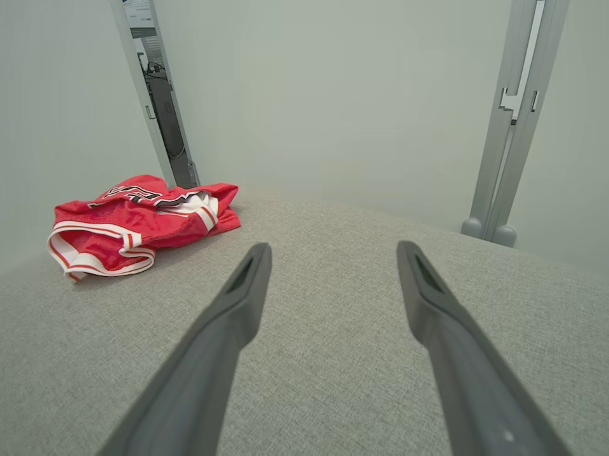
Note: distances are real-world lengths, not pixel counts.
d(the point at (433,293), the point at (544,201)): 63.9 centimetres
the point at (397,318) depth: 25.8 centimetres
measured depth of the point at (247,292): 8.7 centimetres
the point at (248,127) depth (from camera): 95.6 centimetres
the point at (433,293) depth (from camera): 8.2 centimetres
Euclidean the point at (115,343)–the point at (397,318): 23.9 centimetres
camera range to the point at (115,343): 27.0 centimetres
